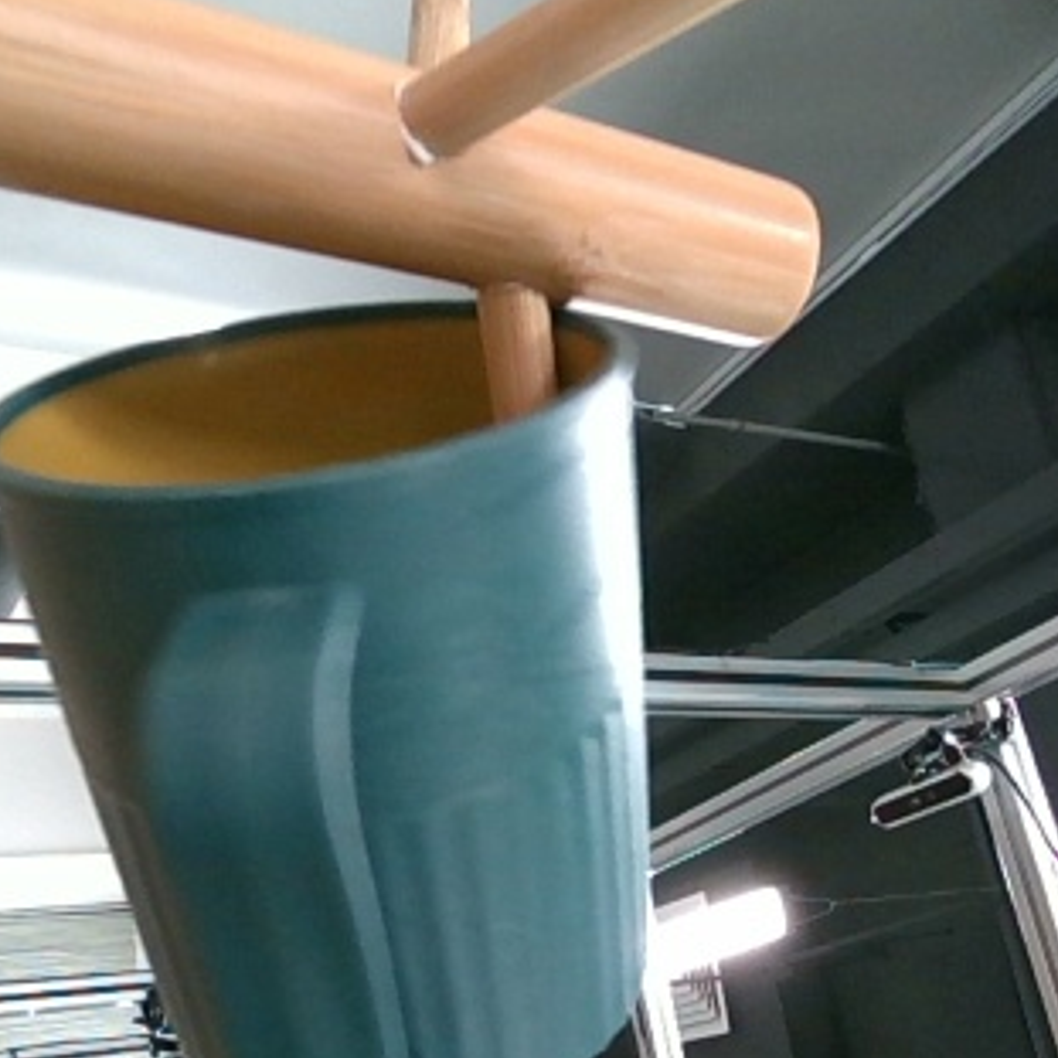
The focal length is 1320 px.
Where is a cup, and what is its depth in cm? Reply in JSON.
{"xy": [338, 597], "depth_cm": 10.1}
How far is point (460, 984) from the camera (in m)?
0.117
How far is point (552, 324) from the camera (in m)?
0.151
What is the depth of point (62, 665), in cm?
11.0
